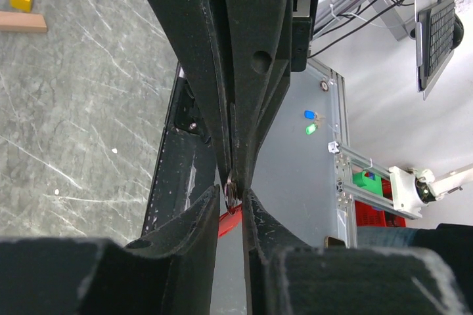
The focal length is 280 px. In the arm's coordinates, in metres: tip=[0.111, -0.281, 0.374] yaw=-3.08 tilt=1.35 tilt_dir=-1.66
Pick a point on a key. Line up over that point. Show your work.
Key: pixel (231, 191)
Where the gripper would land: (230, 192)
Offset right in the picture ≈ 0.001 m
Offset up in the picture ≈ 0.001 m
Picture right, in the arm's axes = (cos(yaw), sin(yaw)) = (cos(-3.08), sin(-3.08)) = (-0.998, -0.062)
Picture up, in the arm's axes = (-sin(yaw), cos(yaw)) = (0.062, -0.998)
Move = offset right * picture right + offset up * picture up = 0.001 * (-0.998, -0.062) + 0.001 * (0.062, -0.998) = (-0.001, -0.001) m
Target = tip + move = (0.111, -0.281) + (-0.001, -0.001) = (0.110, -0.282) m
Length of the move = sqrt((-0.001)^2 + (-0.001)^2) = 0.001 m
Lined up before moving (within 0.02 m)? 0.001 < 0.02, so yes
